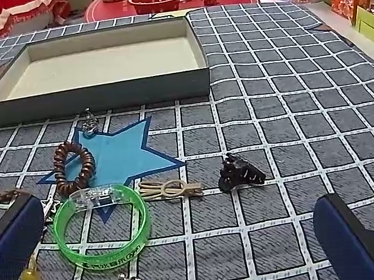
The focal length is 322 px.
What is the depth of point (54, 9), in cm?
236.2
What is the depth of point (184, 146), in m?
0.302
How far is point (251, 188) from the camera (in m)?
0.249
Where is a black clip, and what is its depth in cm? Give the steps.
Position in the image: (238, 171)
Endpoints: (233, 192), (248, 161)
Size in the image = sqrt((248 - 233)^2 + (192 - 161)^2) = 34 px
Real size: about 2.8 cm
Distance = focal length * real size / size in the image = 322 * 2.8 / 34 = 26.5 cm
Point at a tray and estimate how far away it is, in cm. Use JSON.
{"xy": [103, 97], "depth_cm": 35.8}
